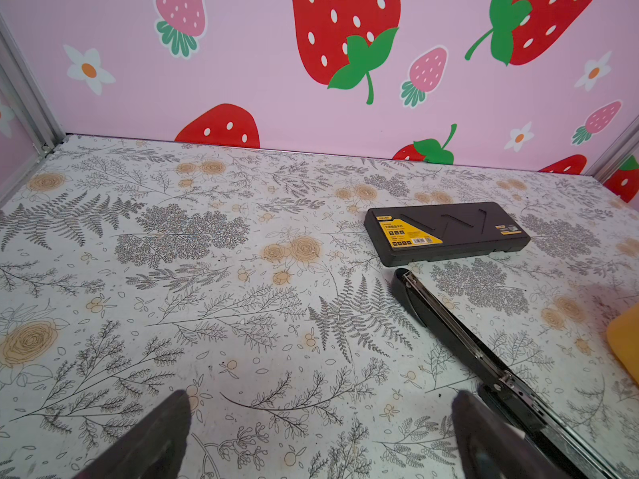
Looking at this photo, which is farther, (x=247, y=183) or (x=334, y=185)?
(x=334, y=185)

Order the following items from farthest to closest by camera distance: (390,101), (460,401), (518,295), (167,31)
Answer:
(390,101) > (167,31) > (518,295) > (460,401)

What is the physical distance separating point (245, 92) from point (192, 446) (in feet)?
1.59

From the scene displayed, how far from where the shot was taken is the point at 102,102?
46.7 cm

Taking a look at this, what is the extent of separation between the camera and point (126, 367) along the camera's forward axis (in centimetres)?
23.9

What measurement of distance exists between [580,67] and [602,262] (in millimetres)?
360

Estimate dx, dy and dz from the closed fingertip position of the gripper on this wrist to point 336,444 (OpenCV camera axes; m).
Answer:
(0.014, 0.107, 0.127)

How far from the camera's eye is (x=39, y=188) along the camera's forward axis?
1.215ft

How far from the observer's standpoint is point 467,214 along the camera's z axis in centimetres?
42.4

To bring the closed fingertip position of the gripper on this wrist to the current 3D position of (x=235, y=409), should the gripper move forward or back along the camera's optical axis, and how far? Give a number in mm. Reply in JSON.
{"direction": "forward", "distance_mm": 135}

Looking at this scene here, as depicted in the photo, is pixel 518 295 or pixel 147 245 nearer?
pixel 147 245

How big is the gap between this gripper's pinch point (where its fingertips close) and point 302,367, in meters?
0.18

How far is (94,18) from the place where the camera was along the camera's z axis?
1.312 feet

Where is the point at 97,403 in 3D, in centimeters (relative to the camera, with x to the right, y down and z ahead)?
(-18.2, 12.6, 21.7)

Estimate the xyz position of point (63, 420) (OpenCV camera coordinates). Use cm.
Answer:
(-20.0, 13.3, 20.7)

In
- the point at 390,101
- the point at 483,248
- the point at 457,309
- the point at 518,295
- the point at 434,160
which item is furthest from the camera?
the point at 434,160

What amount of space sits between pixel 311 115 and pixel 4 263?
46.7cm

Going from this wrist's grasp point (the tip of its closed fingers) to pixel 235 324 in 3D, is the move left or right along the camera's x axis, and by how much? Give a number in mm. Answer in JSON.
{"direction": "left", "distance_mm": 88}

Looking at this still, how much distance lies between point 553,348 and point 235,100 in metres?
0.59

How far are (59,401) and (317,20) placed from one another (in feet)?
1.76

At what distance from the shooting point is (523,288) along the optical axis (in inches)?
14.50

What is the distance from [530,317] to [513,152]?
45.0 centimetres

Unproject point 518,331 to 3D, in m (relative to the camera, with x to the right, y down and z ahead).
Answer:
(0.244, 0.106, 0.319)

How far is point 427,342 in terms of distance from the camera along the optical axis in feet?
0.96

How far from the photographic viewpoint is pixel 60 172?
0.40 m

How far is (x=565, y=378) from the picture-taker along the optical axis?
28.6 cm

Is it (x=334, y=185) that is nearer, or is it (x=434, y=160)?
(x=334, y=185)
